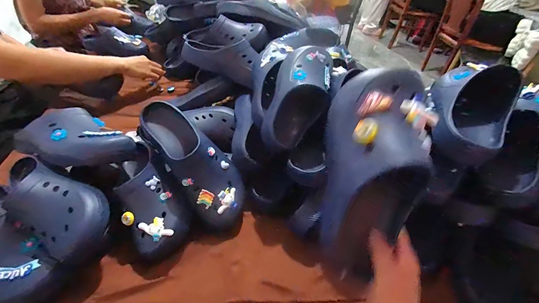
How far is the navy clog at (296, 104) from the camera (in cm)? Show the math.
Edge pixels: (313, 45), (279, 151)
Physical size ≈ 23.7 cm
Size in the image = √((313 - 279)² + (151 - 45)²) = 111 px
Focal length ≈ 270 px
Distance from the camera = focal length × physical size / size in the image = 270 × 23.7 / 111 = 57.6 cm
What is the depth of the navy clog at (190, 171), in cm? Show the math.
Edge pixels: (152, 102), (238, 221)
Physical size ≈ 31.0 cm
Size in the image = √((238 - 152)² + (221 - 102)²) = 147 px
Distance from the camera = focal length × physical size / size in the image = 270 × 31.0 / 147 = 56.9 cm
